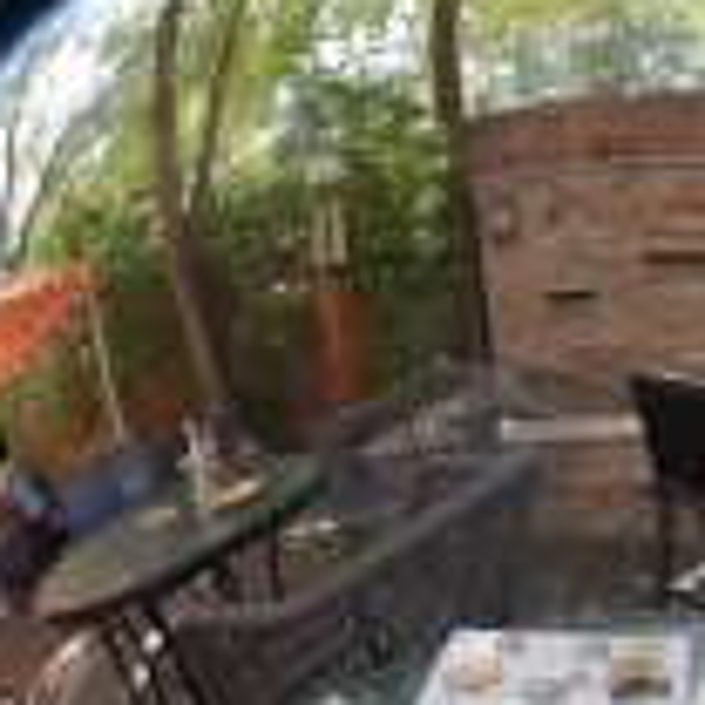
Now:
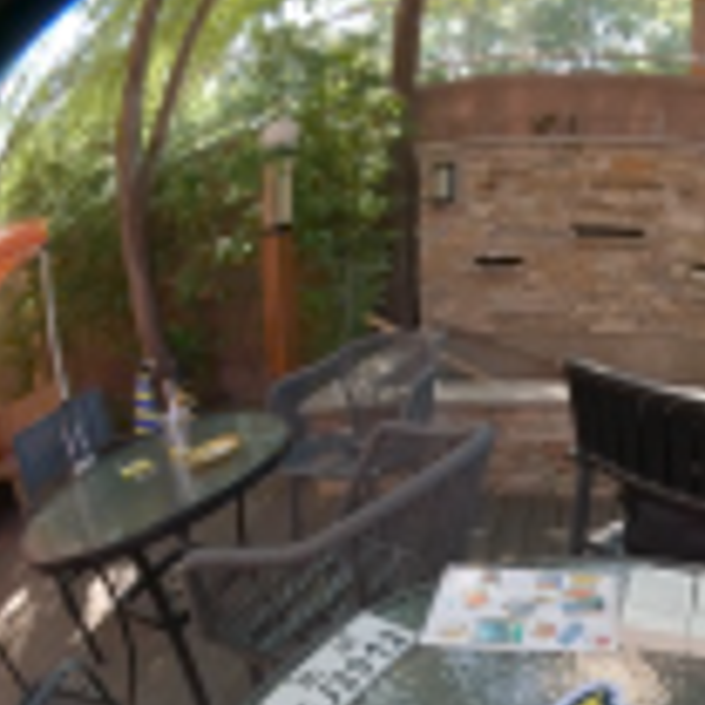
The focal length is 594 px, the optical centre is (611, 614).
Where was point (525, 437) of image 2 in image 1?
[606, 475]
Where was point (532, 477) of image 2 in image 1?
[615, 520]
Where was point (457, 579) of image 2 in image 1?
[463, 647]
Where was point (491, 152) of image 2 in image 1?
[550, 182]
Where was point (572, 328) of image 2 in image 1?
[653, 363]
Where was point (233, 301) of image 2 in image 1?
[298, 348]
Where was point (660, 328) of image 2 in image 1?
out of view
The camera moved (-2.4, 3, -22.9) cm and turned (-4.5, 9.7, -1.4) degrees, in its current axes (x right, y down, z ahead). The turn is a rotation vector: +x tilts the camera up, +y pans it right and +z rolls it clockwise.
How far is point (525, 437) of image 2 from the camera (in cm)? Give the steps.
In image 1: (606, 475)
Lens distortion: too large to triangulate
Depth by eye ≈ 236.6 cm
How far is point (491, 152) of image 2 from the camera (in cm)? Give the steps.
In image 1: (550, 182)
Lens distortion: too large to triangulate
Depth by eye ≈ 297.7 cm
